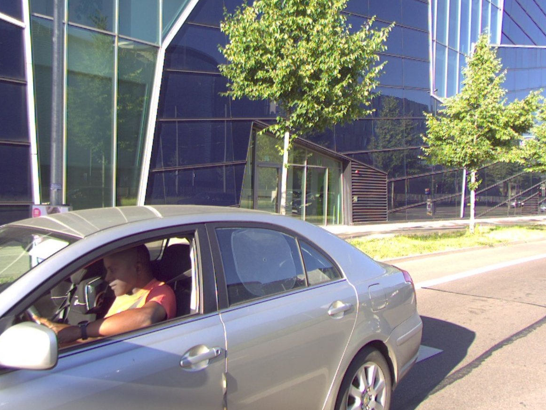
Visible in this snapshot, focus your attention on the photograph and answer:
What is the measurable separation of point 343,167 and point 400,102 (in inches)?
182

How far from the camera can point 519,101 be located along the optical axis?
1657 cm

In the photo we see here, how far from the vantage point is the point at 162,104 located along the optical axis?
12.9 metres

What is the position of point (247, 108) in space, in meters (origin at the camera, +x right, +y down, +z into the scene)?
(-0.87, -3.02, 15.25)

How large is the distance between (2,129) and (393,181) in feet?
54.1

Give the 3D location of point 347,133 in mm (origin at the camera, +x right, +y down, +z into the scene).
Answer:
(2914, -2757, 19072)

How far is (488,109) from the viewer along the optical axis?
16575 millimetres

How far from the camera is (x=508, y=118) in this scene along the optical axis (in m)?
16.6

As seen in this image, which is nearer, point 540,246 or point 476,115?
point 540,246

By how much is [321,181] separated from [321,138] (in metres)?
3.44

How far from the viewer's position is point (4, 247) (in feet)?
8.13

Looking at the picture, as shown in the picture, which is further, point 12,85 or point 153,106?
point 153,106

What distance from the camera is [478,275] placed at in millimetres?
9364

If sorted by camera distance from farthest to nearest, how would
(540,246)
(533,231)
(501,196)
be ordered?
(501,196), (533,231), (540,246)

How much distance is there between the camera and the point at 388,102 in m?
21.3

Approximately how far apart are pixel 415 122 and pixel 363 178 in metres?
4.99

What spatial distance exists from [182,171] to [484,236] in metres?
9.87

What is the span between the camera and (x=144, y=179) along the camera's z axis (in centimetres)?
1255

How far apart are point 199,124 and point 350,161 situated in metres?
7.86

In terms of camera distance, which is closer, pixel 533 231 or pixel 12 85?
pixel 12 85

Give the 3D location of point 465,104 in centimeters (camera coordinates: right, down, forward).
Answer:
(698, -354, 1801)

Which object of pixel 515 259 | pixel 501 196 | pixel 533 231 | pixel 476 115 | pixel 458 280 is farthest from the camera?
pixel 501 196

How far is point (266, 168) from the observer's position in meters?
19.0
